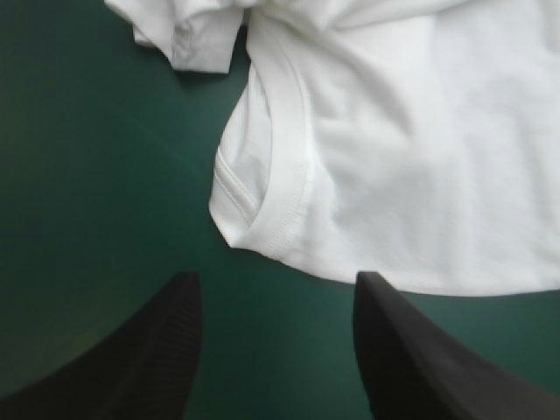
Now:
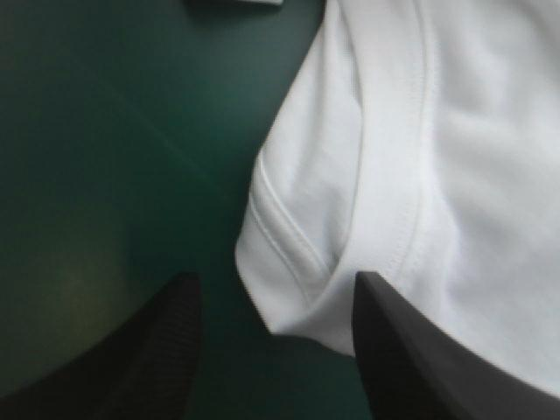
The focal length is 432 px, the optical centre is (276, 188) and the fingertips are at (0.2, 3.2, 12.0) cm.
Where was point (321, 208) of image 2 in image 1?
[251, 171]
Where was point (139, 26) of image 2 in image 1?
[152, 88]
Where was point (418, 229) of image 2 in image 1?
[307, 180]
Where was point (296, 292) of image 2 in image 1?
[241, 220]
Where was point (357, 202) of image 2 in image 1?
[271, 166]
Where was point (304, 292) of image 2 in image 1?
[246, 220]
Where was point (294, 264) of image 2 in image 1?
[239, 203]
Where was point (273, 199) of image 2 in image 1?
[225, 167]
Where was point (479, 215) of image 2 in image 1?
[341, 171]
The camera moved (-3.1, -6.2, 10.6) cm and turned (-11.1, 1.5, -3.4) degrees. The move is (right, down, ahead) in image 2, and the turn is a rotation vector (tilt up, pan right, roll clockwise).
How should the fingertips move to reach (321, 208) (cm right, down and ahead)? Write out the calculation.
Match in image 1: (251, 171)
Lens distortion: small
With the camera's turn undone = (251, 171) rotated by (11.1, -1.5, 3.4) degrees = (242, 84)
Disparity in y = 84 − 208 = -124 px
Pixels from centre = 84 − 188 = -104 px
Depth = (focal length × move down − pixels from centre × move ahead) ÷ disparity = (432 × (-6.2) − (-104) × 10.6) ÷ (-124) = (-2678.4 − (-1102.4)) ÷ (-124) = -1576 ÷ (-124) = 12.7 cm
Right of the camera = (x − centre x) × depth ÷ focal length = (321 − 276) × 12.7 ÷ 432 = 1.3 cm
Down from the camera = (y − centre y) × depth ÷ focal length = (208 − 188) × 12.7 ÷ 432 = 0.6 cm
Offset = (right, down, depth) − fingertips = (1.3, 0.6, 12.7) − (0.2, 3.2, 12.0) = (1.1, -2.6, 0.7) cm
Is that point where the fingertips would close? no
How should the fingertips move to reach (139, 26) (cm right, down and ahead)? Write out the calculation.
Match in image 1: (152, 88)
Lens distortion: small
With the camera's turn undone = (152, 88) rotated by (11.1, -1.5, 3.4) degrees = (140, -15)
Disparity in y = -15 − 26 = -41 px
Pixels from centre = -15 − 188 = -203 px
Depth = (focal length × move down − pixels from centre × move ahead) ÷ disparity = (432 × (-6.2) − (-203) × 10.6) ÷ (-41) = (-2678.4 − (-2151.8)) ÷ (-41) = -526.6 ÷ (-41) = 12.8 cm
Right of the camera = (x − centre x) × depth ÷ focal length = (139 − 276) × 12.8 ÷ 432 = -4.1 cm
Down from the camera = (y − centre y) × depth ÷ focal length = (26 − 188) × 12.8 ÷ 432 = -4.8 cm
Offset = (right, down, depth) − fingertips = (-4.1, -4.8, 12.8) − (0.2, 3.2, 12.0) = (-4.3, -8.0, 0.8) cm
Is that point where the fingertips would close? no
